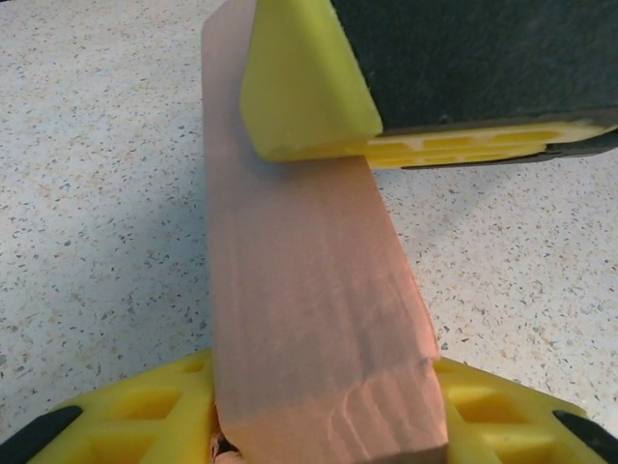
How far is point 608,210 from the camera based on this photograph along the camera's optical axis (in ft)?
0.837

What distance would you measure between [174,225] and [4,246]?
0.282 ft

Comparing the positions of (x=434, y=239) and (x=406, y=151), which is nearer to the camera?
(x=406, y=151)

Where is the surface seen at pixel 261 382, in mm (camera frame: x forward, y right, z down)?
(62, -8, 25)

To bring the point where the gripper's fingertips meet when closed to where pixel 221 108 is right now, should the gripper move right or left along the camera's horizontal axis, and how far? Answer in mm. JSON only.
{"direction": "left", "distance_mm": 25}

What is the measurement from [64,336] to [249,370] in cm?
15.0

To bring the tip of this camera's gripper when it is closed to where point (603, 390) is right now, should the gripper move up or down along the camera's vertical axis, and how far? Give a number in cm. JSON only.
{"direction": "down", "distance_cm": 4.2}

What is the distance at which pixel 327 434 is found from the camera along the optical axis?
60 mm

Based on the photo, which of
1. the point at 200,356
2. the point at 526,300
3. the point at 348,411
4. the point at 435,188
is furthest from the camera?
the point at 435,188

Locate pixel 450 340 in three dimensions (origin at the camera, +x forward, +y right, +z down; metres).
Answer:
(0.187, 0.071, 0.054)

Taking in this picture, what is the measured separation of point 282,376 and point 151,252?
162 millimetres

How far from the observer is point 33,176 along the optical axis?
0.740 feet

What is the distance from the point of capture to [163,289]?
189 millimetres

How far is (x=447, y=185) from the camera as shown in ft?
0.837

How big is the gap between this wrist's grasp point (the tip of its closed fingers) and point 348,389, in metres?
0.037

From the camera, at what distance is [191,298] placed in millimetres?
188

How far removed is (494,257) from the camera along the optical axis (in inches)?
8.70

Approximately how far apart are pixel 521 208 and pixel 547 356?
102mm

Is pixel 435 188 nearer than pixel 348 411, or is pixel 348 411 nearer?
pixel 348 411

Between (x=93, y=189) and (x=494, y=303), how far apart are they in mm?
240

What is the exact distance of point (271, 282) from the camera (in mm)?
70

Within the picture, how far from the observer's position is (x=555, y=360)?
18.5cm

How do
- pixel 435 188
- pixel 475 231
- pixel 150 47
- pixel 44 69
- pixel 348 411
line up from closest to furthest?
1. pixel 348 411
2. pixel 475 231
3. pixel 435 188
4. pixel 44 69
5. pixel 150 47

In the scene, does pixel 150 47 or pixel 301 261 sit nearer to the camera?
pixel 301 261

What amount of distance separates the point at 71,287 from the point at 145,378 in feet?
0.461

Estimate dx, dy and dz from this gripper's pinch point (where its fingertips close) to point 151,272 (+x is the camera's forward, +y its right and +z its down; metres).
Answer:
(0.102, -0.083, -0.013)

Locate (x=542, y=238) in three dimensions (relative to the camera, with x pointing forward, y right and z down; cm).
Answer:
(23.4, 14.6, 0.4)
